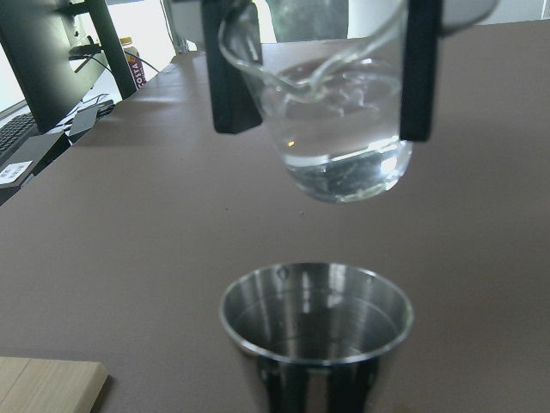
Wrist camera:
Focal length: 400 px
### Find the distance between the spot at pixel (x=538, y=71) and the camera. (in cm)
approx. 71.7 centimeters

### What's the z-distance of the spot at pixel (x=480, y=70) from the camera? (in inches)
approx. 29.9 inches

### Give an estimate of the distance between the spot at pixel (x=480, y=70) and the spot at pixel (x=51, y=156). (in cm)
approx. 86.1 centimeters

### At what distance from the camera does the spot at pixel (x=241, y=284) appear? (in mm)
approx. 112 millimeters

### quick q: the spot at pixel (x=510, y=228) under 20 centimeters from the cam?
no

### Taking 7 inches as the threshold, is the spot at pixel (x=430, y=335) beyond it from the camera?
yes

